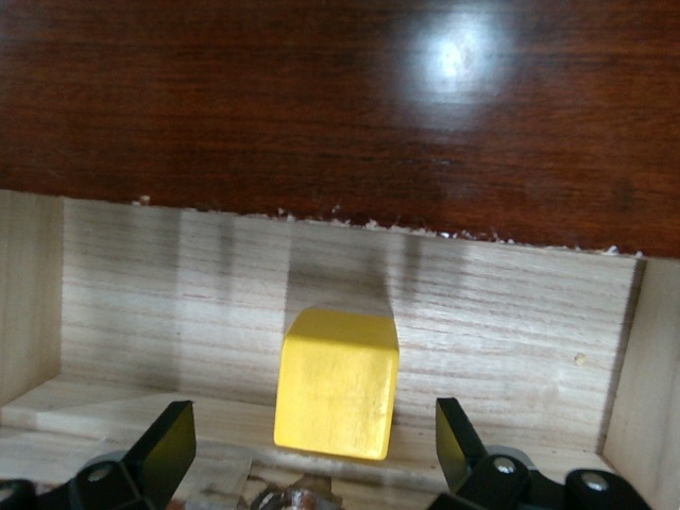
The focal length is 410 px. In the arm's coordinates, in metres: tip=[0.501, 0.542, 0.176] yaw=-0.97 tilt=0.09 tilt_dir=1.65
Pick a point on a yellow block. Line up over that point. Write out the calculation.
Yellow block: pixel (338, 355)
Going straight down, the gripper lands at: (317, 400)
Gap right in the picture ~ 0.009 m
Gap up in the picture ~ 0.020 m
Picture right, in the arm's axes = (cos(yaw), sin(yaw)) = (cos(-0.97), sin(-0.97)) = (0.565, -0.825)
Picture up, in the arm's axes = (-sin(yaw), cos(yaw)) = (0.825, 0.565)
Move = gap right * picture right + gap up * picture up = 0.009 * (0.565, -0.825) + 0.020 * (0.825, 0.565) = (0.022, 0.004) m
Goal = tip + move = (0.501, 0.542) + (0.022, 0.004) = (0.523, 0.546) m
Distance to move = sqrt(0.022**2 + 0.004**2) = 0.022 m
Lined up before the move (within 0.02 m)? 0.022 >= 0.02, so no
